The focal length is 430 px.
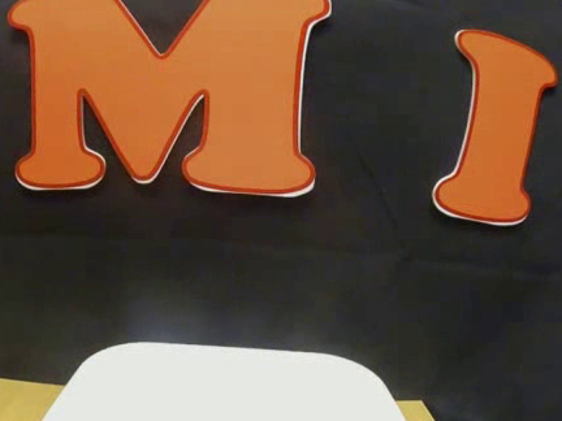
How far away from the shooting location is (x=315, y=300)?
1.773 ft

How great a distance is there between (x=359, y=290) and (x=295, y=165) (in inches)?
8.05

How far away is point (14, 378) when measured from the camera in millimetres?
567

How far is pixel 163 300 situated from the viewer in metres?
0.527

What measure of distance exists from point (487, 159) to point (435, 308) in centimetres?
24.9

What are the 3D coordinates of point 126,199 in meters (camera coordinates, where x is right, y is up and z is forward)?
(-0.181, 0.021, 0.477)

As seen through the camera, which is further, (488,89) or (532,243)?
(532,243)

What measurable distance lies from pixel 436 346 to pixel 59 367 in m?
0.612

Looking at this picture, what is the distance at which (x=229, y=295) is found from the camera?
1.739 ft

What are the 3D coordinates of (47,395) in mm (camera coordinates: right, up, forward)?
(-392, -340, 552)

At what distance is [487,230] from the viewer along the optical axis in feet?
1.700

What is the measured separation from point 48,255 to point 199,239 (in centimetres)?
21.0

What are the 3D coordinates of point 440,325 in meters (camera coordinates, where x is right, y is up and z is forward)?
(0.243, -0.174, 0.566)

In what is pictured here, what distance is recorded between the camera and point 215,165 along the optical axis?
47.1 centimetres

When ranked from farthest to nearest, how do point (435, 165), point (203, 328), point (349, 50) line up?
point (203, 328) → point (435, 165) → point (349, 50)

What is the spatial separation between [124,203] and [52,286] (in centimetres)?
18.4

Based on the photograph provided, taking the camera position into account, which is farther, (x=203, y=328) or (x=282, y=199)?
(x=203, y=328)

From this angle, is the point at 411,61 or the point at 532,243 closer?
the point at 411,61

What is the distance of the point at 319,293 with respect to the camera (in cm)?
53.6

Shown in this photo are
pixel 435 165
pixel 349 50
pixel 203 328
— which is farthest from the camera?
pixel 203 328

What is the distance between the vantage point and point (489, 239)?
1.716 feet

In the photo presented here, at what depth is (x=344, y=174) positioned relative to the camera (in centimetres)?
48.8

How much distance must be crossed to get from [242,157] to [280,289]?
0.197 meters
